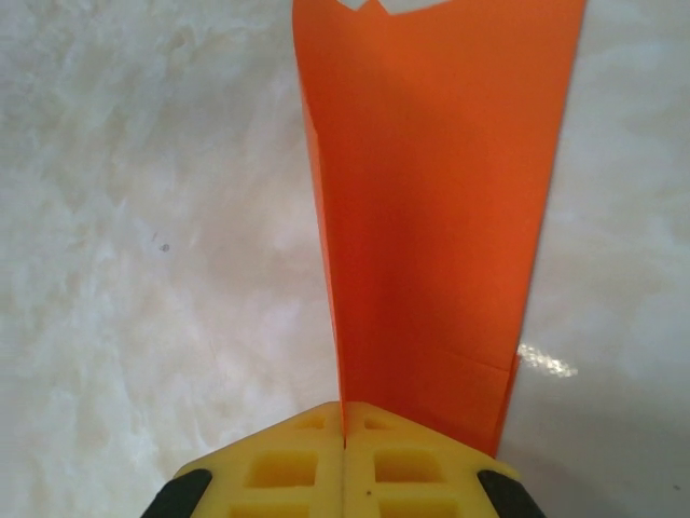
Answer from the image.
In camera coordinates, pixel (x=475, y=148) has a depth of 109 mm.
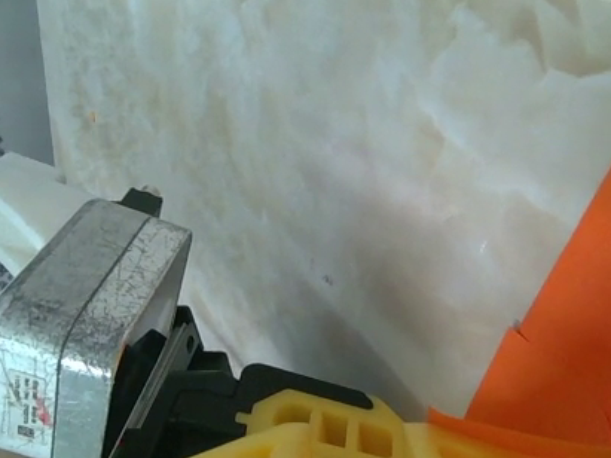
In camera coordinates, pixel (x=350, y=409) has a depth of 164 mm.
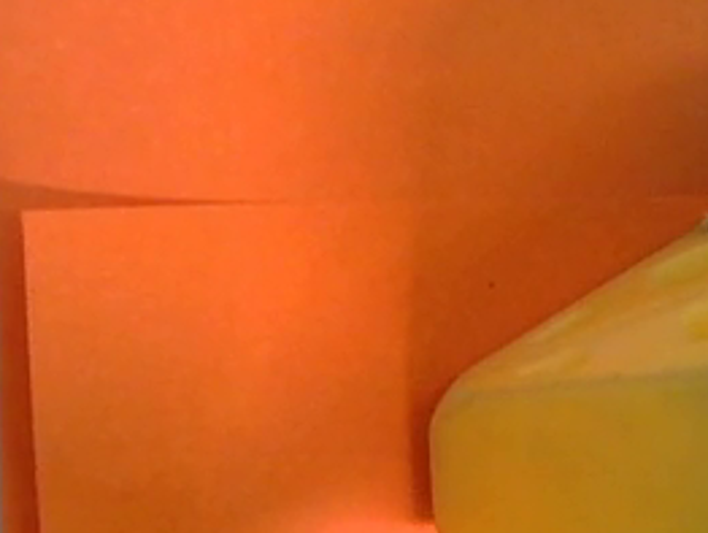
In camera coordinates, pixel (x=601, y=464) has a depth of 71 mm.
